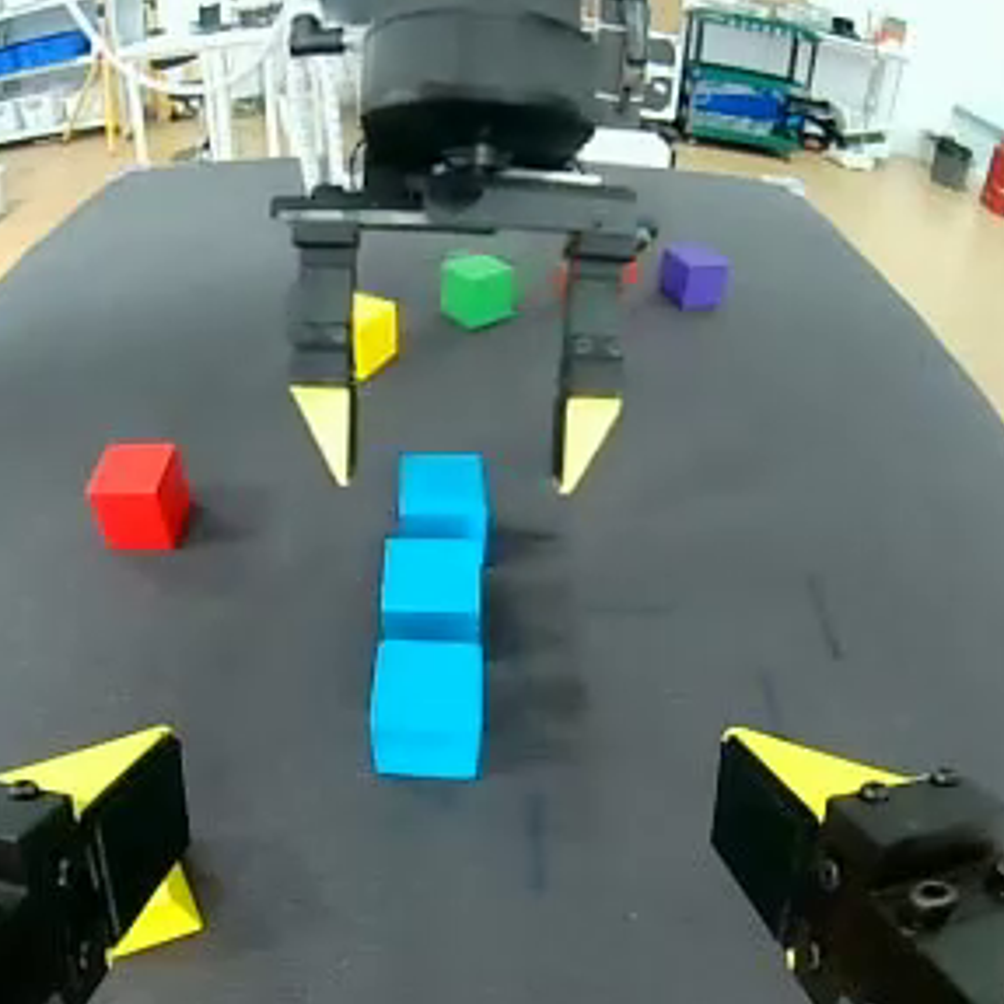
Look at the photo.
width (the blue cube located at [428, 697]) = 1.1in
